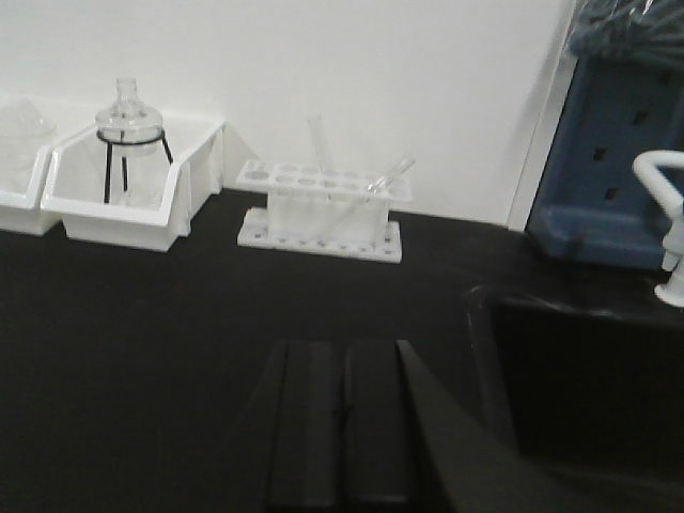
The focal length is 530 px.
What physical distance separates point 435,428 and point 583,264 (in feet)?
2.418

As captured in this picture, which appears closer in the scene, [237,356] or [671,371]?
[237,356]

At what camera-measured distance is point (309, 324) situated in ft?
1.911

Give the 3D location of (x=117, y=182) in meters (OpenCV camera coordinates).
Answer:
(-0.287, -0.072, 0.679)

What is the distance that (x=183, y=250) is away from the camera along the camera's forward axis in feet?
2.238

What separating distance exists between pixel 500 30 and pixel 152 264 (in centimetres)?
54.5

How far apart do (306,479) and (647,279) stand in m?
0.777

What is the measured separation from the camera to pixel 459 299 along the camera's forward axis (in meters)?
0.651

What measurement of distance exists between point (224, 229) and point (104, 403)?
320mm

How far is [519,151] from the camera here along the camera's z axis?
30.85 inches

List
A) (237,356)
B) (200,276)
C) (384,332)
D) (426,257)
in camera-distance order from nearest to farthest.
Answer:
1. (237,356)
2. (384,332)
3. (200,276)
4. (426,257)

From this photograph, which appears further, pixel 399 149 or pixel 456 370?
pixel 399 149

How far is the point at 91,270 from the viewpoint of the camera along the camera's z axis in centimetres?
62.8

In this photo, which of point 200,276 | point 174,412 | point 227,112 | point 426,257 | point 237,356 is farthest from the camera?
point 227,112

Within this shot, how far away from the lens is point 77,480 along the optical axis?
400 millimetres

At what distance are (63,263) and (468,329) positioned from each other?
19.05 inches

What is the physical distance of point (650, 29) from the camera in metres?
0.590

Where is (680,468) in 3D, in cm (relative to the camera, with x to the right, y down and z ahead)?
(47.3, 32.3, 73.9)

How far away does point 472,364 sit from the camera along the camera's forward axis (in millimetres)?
553

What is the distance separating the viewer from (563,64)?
0.706 metres

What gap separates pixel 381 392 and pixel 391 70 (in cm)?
69.9

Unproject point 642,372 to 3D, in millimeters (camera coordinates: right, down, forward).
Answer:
(382, 171, 674)

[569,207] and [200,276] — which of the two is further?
[569,207]
